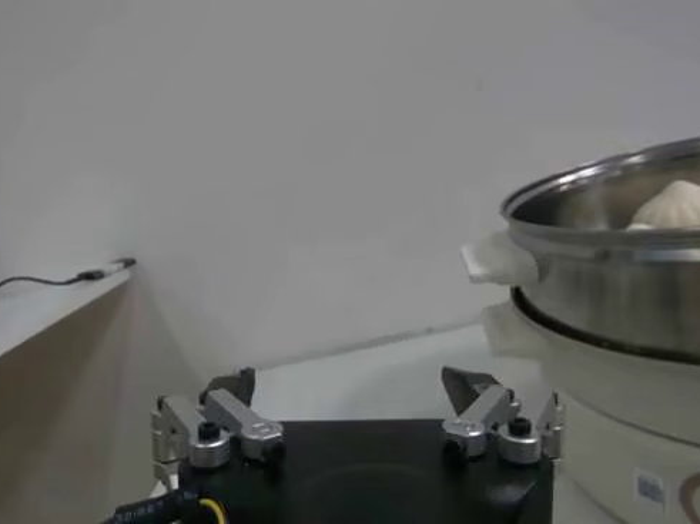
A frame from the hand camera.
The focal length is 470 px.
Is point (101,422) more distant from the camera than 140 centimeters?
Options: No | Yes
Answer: No
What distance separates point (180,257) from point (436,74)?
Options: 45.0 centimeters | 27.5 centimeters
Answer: 45.0 centimeters
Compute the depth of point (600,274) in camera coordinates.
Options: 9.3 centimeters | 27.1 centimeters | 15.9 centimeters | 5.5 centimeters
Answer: 27.1 centimeters
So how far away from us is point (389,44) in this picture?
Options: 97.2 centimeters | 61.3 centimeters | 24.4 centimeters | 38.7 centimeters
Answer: 61.3 centimeters
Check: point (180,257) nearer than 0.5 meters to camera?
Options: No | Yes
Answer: No
